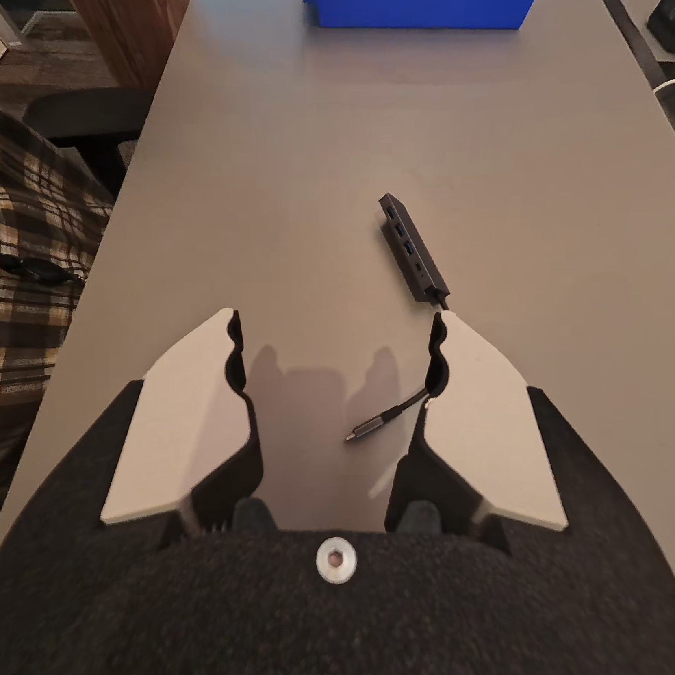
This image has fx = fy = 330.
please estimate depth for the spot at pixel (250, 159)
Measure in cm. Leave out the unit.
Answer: 33.7
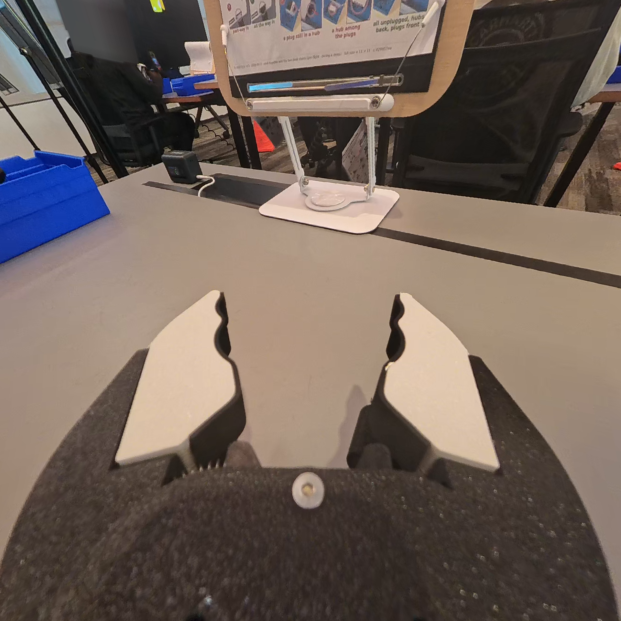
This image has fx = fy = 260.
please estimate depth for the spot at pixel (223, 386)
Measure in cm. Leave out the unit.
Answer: 7.4
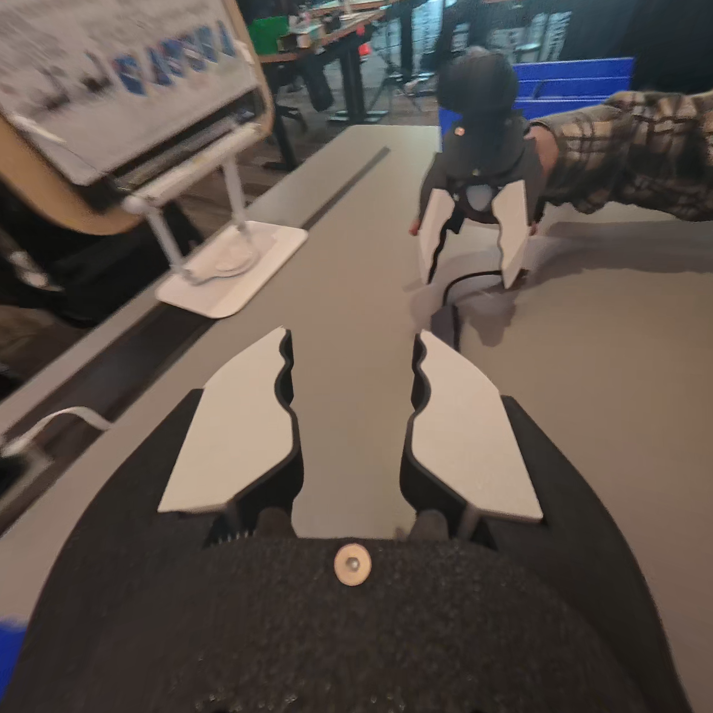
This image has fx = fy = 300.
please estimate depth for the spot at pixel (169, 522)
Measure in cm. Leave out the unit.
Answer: 5.8
